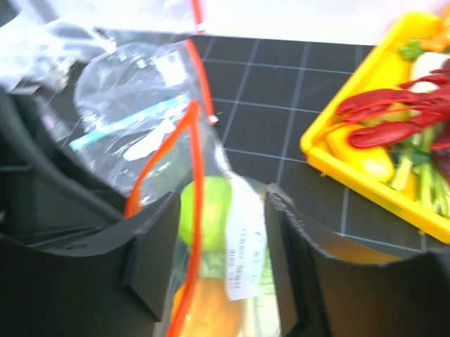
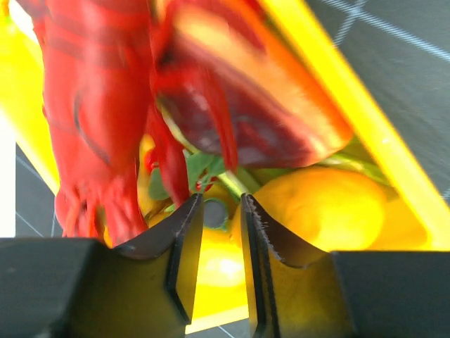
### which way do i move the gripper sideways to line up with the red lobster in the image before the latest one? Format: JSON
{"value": "right"}

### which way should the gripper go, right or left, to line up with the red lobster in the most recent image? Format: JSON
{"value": "left"}

